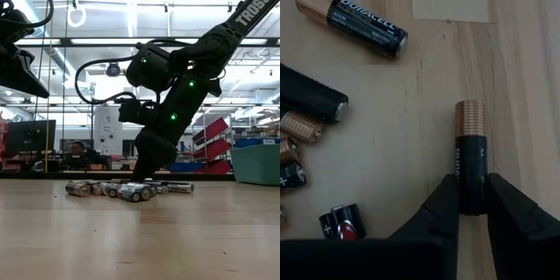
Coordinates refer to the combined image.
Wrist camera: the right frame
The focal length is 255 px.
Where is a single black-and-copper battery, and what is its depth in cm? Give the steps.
Location: (469, 152)
Edges: (471, 99), (471, 215)
Size in the image = 215 - 99 = 116 px
Real size: about 4.8 cm
Distance from the camera = focal length * real size / size in the image = 255 * 4.8 / 116 = 10.6 cm
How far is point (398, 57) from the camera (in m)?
0.12
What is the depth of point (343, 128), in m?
0.11
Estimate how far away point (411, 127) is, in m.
0.12
